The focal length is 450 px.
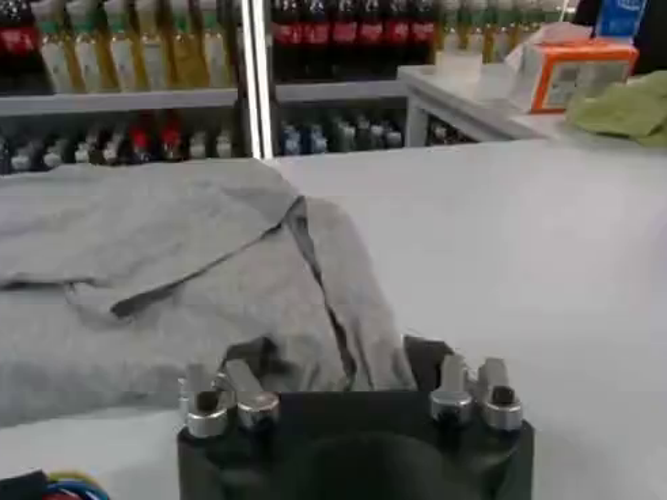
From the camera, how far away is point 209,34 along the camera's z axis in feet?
3.537

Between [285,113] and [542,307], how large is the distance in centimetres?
110.9

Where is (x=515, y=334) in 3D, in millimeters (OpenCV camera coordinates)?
(86, 40, 213)

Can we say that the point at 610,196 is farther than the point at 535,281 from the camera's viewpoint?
Yes

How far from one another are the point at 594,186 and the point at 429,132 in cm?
98.2

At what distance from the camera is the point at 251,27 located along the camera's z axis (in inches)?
38.99

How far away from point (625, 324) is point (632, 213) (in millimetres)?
138

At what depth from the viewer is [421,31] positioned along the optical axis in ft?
3.845

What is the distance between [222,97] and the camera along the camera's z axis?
1.116 meters

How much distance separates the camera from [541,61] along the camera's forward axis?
64.2cm

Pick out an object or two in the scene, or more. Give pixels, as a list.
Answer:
- shirt (93, 287)

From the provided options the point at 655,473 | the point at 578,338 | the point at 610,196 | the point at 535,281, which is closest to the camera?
the point at 655,473

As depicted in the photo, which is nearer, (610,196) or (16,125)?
(610,196)

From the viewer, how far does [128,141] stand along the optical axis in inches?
46.44

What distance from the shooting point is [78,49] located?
101.9 cm

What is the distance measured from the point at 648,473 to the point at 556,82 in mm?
615

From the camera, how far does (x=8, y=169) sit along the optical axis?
1.138 metres

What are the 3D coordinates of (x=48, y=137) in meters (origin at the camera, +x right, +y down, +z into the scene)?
(-0.723, -0.283, 1.129)
